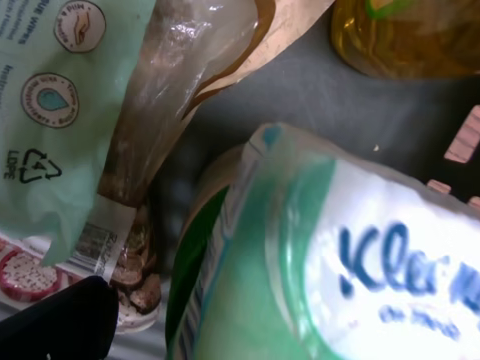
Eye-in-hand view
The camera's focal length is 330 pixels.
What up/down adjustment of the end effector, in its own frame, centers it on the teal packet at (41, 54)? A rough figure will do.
It's 0.07 m up.
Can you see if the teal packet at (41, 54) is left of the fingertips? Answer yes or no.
yes
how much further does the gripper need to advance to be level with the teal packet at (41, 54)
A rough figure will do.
It's 0.01 m.
